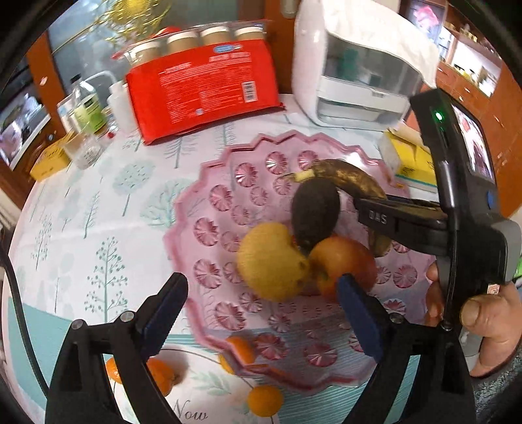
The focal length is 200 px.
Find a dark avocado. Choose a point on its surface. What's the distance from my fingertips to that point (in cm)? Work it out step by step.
Where the fingertips would meet: at (259, 273), depth ~ 13.1 cm
Dark avocado: at (316, 204), depth ~ 20.3 cm
Forward = object depth - fingertip depth = 20.3 - 13.1 = 7.2 cm
Right of the fingertips ~ 5.9 cm
Down from the fingertips ~ -5.3 cm
Straight-line distance = sqrt(forward**2 + right**2 + down**2) = sqrt(7.2**2 + 5.9**2 + (-5.3)**2) = 10.7 cm
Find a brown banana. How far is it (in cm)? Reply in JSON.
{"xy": [350, 178], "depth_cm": 21.2}
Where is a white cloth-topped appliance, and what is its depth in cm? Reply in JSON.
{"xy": [356, 71], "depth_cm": 25.4}
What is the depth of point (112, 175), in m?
0.295
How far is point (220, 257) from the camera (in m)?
0.191
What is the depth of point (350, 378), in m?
0.103
